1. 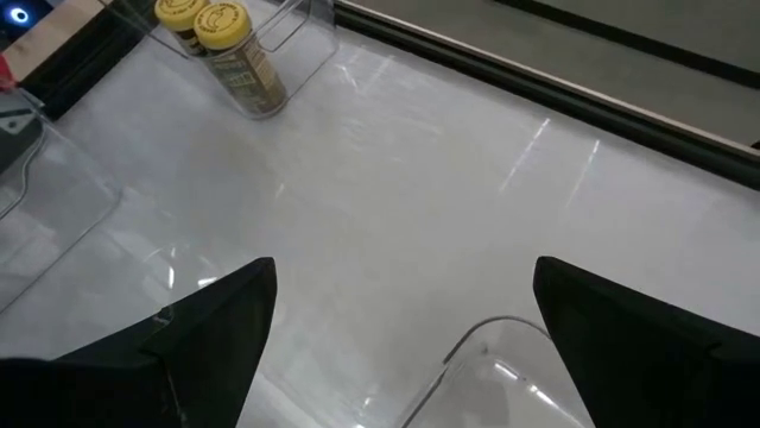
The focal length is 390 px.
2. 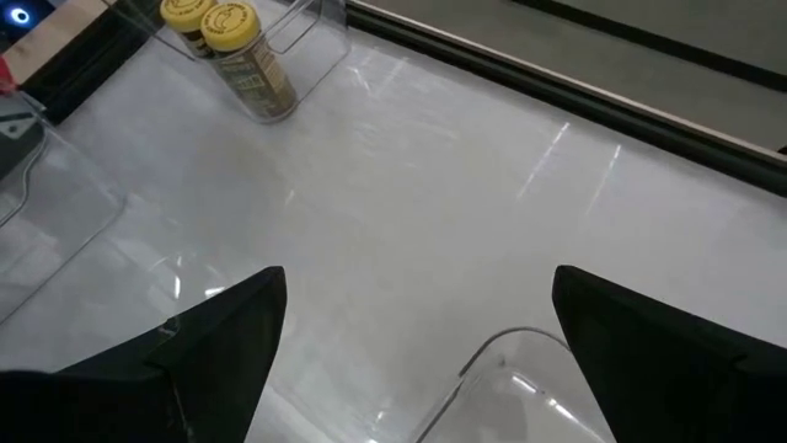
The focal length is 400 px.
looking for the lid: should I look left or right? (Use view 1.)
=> Left.
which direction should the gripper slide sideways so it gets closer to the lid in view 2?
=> Left.
